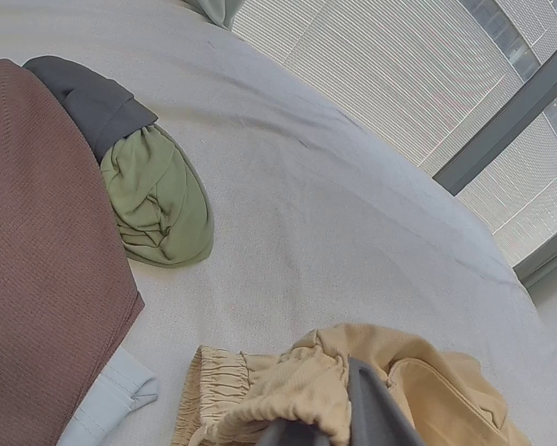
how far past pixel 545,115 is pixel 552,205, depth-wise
30.8 cm
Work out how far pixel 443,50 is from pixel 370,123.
47.9 cm
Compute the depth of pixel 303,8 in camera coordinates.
93.1 cm
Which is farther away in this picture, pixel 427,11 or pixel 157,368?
pixel 427,11
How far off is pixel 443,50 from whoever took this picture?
96.3 cm
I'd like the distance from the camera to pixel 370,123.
122.7 cm
